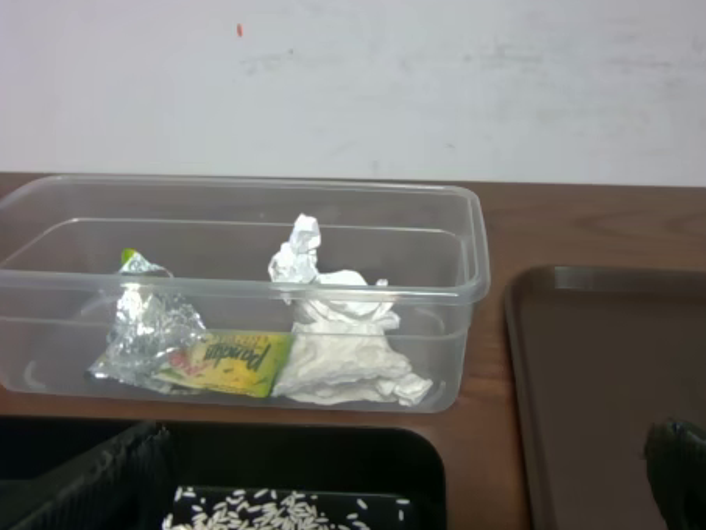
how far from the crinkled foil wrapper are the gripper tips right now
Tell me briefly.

Looks like 0.223 m.

